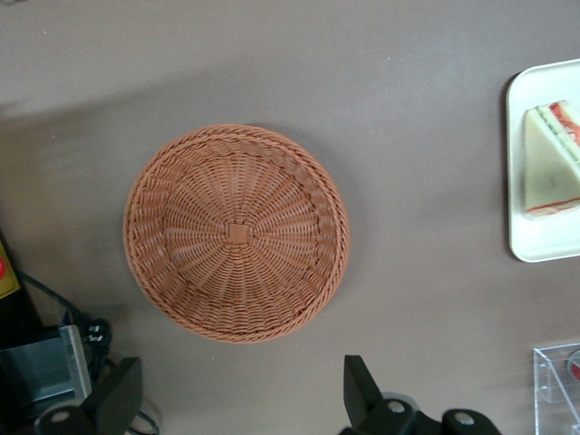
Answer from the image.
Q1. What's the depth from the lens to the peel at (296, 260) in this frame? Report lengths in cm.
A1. I can't spot any peel.

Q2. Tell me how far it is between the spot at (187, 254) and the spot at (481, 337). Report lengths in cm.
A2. 46.4 centimeters

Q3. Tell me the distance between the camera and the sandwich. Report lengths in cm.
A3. 44.4 centimeters

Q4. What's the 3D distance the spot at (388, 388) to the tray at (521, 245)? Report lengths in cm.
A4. 29.9 centimeters

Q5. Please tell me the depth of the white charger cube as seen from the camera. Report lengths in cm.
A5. There isn't a white charger cube in this view.

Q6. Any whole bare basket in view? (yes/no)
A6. yes

